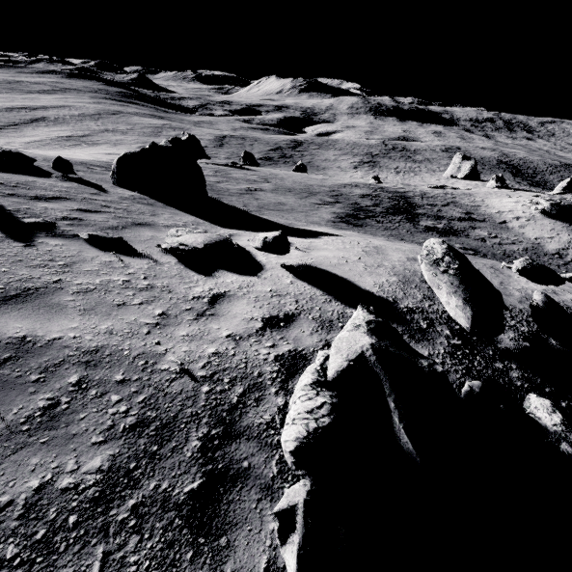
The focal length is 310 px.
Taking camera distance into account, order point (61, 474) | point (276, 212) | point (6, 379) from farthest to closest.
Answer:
point (276, 212), point (6, 379), point (61, 474)

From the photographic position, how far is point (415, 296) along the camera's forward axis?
5779 mm

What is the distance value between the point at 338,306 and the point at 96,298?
10.9 ft

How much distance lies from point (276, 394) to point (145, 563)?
1.52 metres

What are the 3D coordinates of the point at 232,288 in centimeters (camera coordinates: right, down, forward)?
(-85, 5, 495)

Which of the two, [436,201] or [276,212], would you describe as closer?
[276,212]

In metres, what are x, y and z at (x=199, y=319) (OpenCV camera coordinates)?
(-1.10, 0.43, 3.93)

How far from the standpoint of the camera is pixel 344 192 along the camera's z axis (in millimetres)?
22475

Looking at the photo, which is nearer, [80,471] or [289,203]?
[80,471]

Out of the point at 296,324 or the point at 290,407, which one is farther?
the point at 296,324

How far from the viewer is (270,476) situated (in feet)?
7.50

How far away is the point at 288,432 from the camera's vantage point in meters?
2.15

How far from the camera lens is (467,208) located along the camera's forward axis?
84.1 ft

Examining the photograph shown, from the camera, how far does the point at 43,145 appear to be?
55975 mm

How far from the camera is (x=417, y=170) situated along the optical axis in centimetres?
6773

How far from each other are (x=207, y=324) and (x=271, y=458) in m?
1.88

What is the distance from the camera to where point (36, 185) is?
7.99m

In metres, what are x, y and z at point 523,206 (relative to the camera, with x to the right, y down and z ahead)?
(21.07, -7.01, 27.33)

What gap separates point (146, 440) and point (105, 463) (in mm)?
288

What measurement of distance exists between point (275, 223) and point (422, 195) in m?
21.4

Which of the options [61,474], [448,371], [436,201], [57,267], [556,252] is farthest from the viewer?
[436,201]

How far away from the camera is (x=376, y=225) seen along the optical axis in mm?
15784

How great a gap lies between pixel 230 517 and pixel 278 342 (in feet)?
6.21
